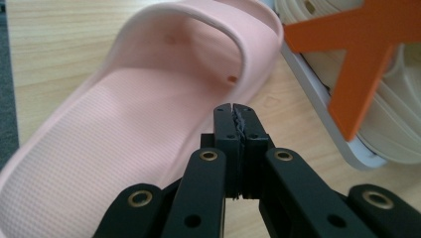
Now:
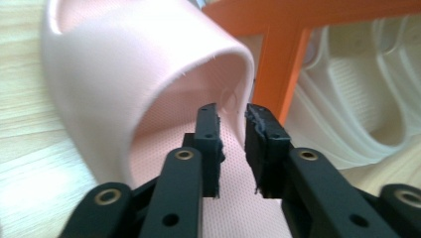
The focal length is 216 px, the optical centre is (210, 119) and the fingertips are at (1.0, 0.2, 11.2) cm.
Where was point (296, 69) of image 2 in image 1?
[378, 77]
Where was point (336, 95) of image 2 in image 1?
[412, 98]
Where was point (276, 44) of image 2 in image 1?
[359, 57]
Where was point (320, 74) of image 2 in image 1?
[396, 81]
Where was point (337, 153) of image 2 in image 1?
[412, 147]
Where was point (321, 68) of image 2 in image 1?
[397, 76]
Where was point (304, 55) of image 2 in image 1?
[385, 66]
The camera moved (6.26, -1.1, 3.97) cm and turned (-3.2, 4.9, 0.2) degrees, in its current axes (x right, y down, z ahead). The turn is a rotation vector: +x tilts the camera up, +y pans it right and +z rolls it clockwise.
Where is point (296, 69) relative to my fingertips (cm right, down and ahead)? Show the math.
In image 1: (378, 77)
Lens distortion: small
With the camera's turn undone = (378, 77) rotated by (3.2, -4.9, -0.2) degrees = (352, 67)
Parallax in x = 352 − 296 = 56 px
Pixels from centre = 352 − 210 = 142 px
Depth = (focal length × move right − pixels from centre × move ahead) ÷ parallax = (216 × 6.26 − 142 × 3.97) ÷ 56 = (1352.16 − 563.74) ÷ 56 = 788.42 ÷ 56 = 14.1 cm
Right of the camera = (x − centre x) × depth ÷ focal length = (296 − 210) × 14.1 ÷ 216 = 5.6 cm
Down from the camera = (y − centre y) × depth ÷ focal length = (69 − 119) × 14.1 ÷ 216 = -3.3 cm
From the fingertips = (right, down, depth) − fingertips = (5.6, -3.3, 14.1) − (1.0, 0.2, 11.2) = (4.6, -3.5, 2.9) cm
Between the fingers? no
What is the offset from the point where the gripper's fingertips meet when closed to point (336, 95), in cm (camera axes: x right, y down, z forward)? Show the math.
In image 1: (412, 98)
Lens distortion: small
With the camera's turn undone = (412, 98) rotated by (3.2, -4.9, -0.2) degrees = (381, 87)
Parallax in x = 381 − 336 = 45 px
Pixels from centre = 381 − 210 = 171 px
Depth = (focal length × move right − pixels from centre × move ahead) ÷ parallax = (216 × 6.26 − 171 × 3.97) ÷ 45 = (1352.16 − 678.87) ÷ 45 = 673.29 ÷ 45 = 15.0 cm
Right of the camera = (x − centre x) × depth ÷ focal length = (336 − 210) × 15.0 ÷ 216 = 8.8 cm
Down from the camera = (y − centre y) × depth ÷ focal length = (95 − 119) × 15.0 ÷ 216 = -1.7 cm
From the fingertips = (right, down, depth) − fingertips = (8.8, -1.7, 15.0) − (1.0, 0.2, 11.2) = (7.8, -1.9, 3.8) cm
Between the fingers? no
